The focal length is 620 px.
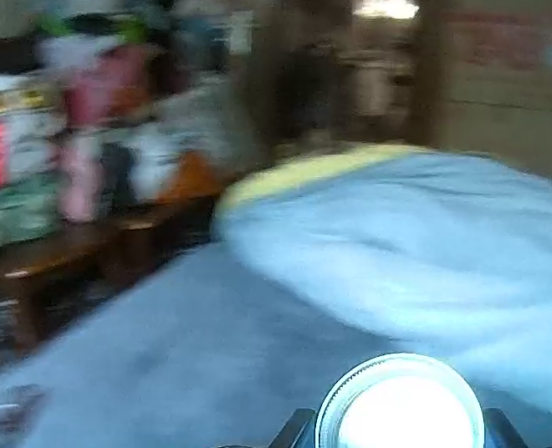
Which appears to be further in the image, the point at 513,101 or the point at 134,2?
the point at 134,2

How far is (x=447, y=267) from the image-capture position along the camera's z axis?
0.850 m

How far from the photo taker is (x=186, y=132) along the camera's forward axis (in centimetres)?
213.2

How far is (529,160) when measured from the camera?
1683mm

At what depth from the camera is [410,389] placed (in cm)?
14.1

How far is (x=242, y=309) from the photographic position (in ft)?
3.053

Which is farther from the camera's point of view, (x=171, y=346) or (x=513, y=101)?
(x=513, y=101)

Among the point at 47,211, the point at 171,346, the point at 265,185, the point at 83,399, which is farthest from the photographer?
the point at 47,211

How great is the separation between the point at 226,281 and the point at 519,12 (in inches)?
49.62

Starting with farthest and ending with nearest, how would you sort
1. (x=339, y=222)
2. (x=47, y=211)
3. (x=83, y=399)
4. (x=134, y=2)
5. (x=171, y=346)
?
(x=134, y=2)
(x=47, y=211)
(x=339, y=222)
(x=171, y=346)
(x=83, y=399)

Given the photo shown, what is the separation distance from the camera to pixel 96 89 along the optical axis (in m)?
1.848

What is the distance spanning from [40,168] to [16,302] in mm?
384

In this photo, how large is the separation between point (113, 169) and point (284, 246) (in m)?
0.936

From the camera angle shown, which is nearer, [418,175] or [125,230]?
[418,175]

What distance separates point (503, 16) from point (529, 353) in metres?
1.366

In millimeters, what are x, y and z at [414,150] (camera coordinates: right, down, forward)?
(252, -137, 1129)

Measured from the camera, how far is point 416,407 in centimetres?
13.9

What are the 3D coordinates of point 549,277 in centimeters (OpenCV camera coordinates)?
(35.8, 6.8, 76.3)

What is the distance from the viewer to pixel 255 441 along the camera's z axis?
614mm

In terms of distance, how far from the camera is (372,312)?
0.837 metres

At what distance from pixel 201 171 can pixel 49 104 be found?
2.014ft

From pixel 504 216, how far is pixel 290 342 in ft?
1.303

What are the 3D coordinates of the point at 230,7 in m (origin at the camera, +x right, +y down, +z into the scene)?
(-0.201, -0.838, 2.342)
